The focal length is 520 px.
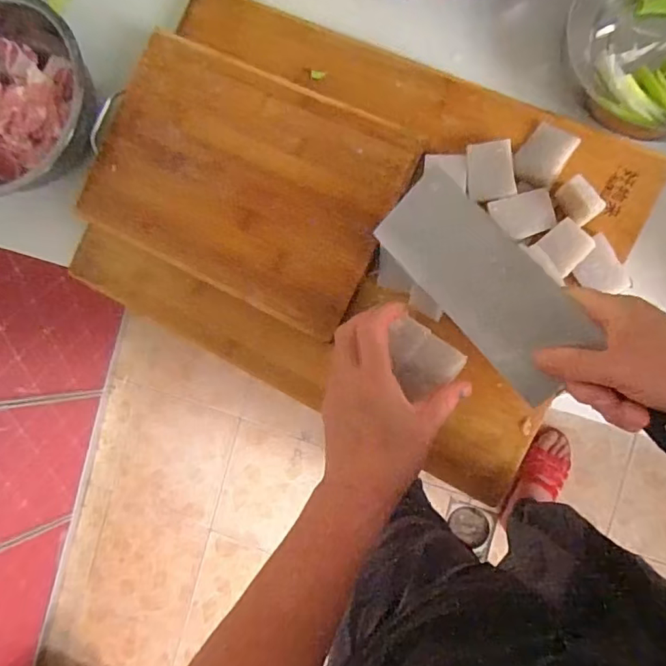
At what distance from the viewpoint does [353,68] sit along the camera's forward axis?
0.446 metres

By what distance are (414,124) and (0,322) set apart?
792 millimetres

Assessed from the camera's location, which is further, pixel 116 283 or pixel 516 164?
pixel 116 283

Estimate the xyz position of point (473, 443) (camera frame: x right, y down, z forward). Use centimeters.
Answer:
(11.8, 9.3, 43.2)

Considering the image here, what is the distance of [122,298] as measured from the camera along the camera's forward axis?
1.635ft

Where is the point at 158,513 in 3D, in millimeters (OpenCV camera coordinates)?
(-442, 457, 1324)

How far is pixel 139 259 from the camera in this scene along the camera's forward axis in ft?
1.591

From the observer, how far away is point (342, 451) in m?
0.354

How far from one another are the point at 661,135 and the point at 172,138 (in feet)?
1.335

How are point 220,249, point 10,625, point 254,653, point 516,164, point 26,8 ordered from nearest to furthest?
point 254,653 < point 516,164 < point 220,249 < point 26,8 < point 10,625

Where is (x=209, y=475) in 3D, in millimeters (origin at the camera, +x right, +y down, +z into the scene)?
(-314, 362, 1325)

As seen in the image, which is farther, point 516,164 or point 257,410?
point 257,410

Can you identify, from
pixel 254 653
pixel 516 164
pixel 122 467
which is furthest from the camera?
pixel 122 467

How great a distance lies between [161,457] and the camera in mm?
1328

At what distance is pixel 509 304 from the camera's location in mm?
368

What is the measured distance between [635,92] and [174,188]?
391 millimetres

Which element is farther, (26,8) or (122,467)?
(122,467)

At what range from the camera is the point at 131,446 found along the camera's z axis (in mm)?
1326

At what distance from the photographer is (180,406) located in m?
1.315

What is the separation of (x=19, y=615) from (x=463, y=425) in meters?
1.159

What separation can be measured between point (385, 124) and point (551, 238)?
166 mm

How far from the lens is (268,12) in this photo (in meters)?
0.455

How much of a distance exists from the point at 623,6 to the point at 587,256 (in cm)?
19.7
